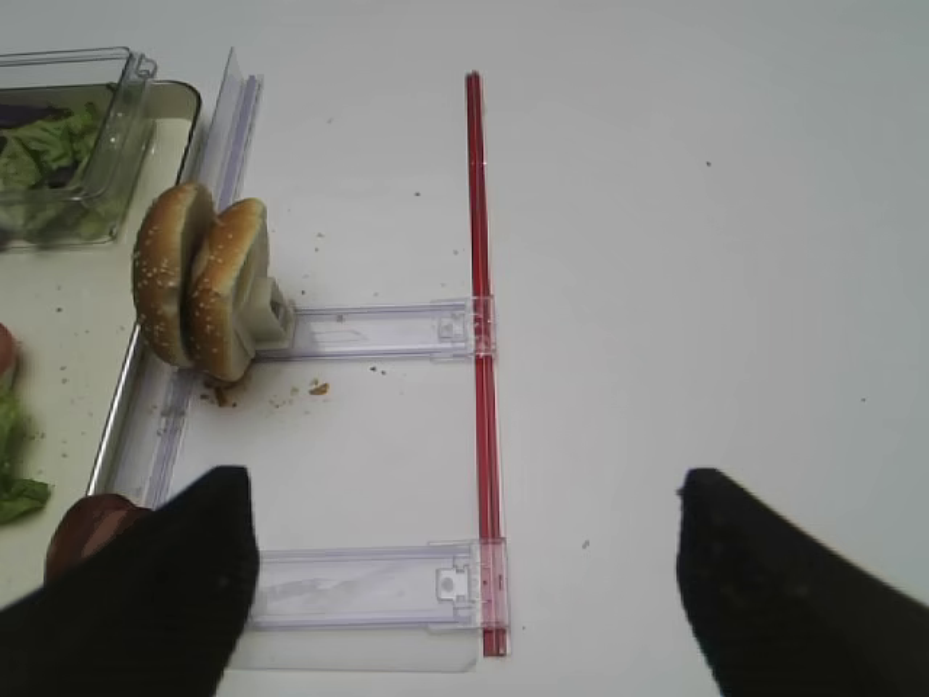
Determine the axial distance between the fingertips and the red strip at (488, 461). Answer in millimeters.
206

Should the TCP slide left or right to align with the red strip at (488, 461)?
right

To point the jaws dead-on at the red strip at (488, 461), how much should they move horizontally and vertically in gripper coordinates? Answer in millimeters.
11 right and 119 down

